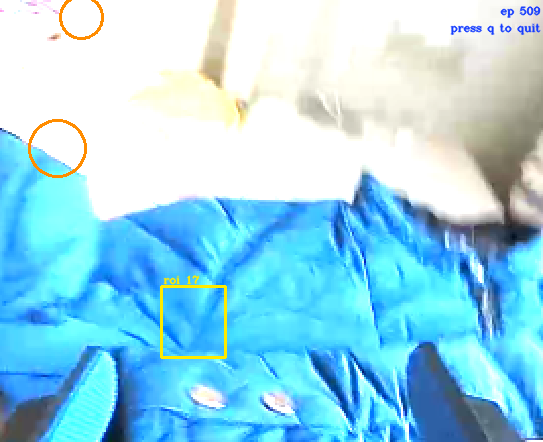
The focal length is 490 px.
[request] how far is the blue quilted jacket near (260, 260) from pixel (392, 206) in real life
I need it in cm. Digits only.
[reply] 13.3
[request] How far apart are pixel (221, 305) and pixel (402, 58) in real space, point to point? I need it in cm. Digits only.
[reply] 89.4
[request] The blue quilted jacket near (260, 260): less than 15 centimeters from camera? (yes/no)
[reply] no
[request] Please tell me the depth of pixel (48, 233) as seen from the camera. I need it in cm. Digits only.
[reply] 22.4
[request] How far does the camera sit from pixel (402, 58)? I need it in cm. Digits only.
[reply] 100.1
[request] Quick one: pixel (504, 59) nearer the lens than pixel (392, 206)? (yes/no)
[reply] no
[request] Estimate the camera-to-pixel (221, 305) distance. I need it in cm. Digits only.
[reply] 26.2
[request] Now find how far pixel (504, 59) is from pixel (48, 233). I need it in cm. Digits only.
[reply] 105.3
